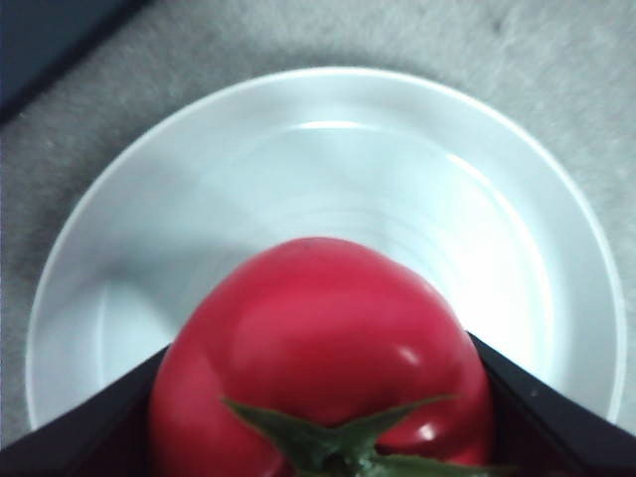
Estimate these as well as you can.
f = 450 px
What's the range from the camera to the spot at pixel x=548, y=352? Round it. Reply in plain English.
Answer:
Approximately 16 centimeters.
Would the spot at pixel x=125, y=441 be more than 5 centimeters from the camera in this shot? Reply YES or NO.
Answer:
YES
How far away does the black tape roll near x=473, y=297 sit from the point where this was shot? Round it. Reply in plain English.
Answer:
I'd need a view that shows the black tape roll, and this one doesn't.
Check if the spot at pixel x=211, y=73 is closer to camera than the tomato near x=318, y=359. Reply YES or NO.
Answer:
NO
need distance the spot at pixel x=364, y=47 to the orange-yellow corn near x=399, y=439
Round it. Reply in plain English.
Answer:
No orange-yellow corn in view, so I can't say.
